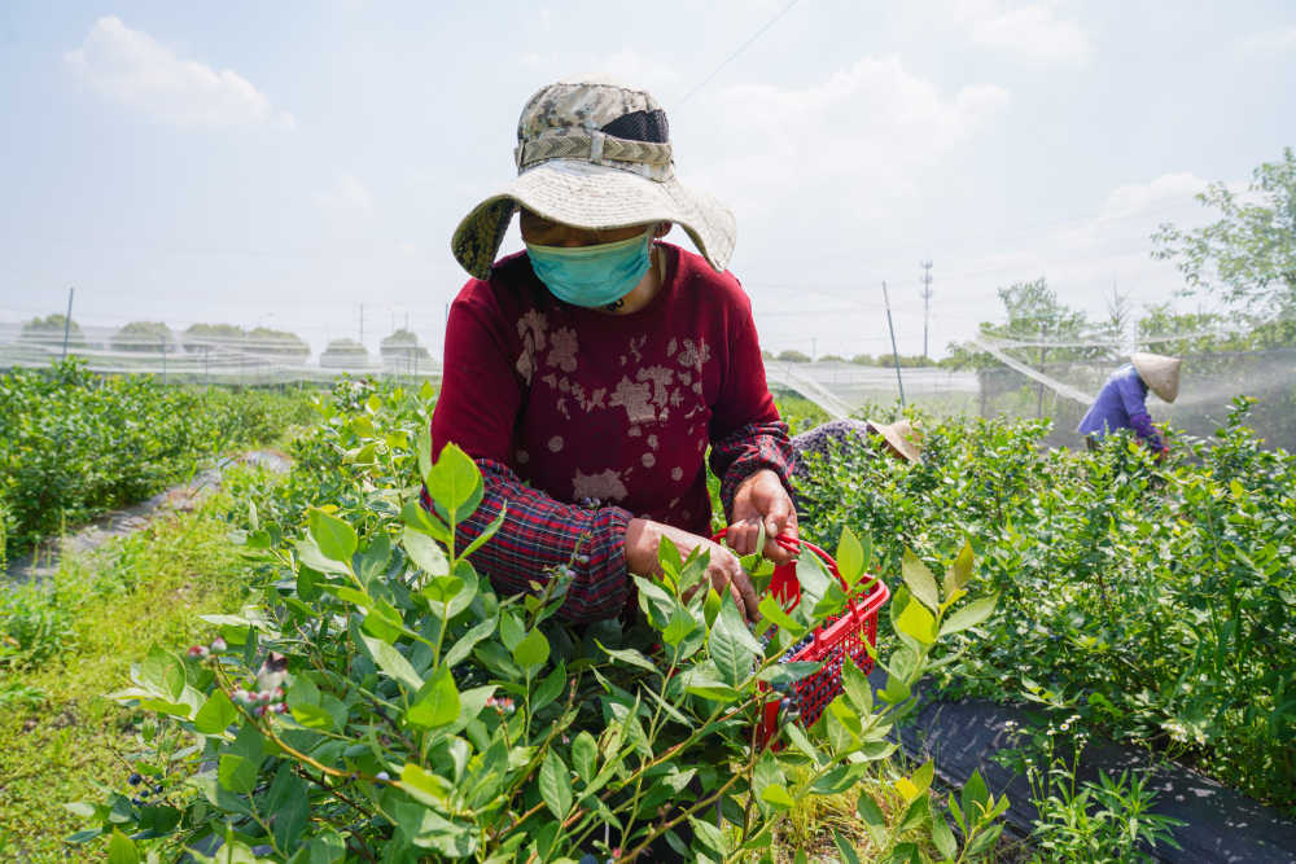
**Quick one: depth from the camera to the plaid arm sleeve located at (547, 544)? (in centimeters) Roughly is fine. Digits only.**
85

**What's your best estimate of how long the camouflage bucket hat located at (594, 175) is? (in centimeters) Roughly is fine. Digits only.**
31

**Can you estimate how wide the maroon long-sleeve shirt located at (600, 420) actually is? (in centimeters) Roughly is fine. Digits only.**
48

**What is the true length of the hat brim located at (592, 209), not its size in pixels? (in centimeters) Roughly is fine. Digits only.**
31

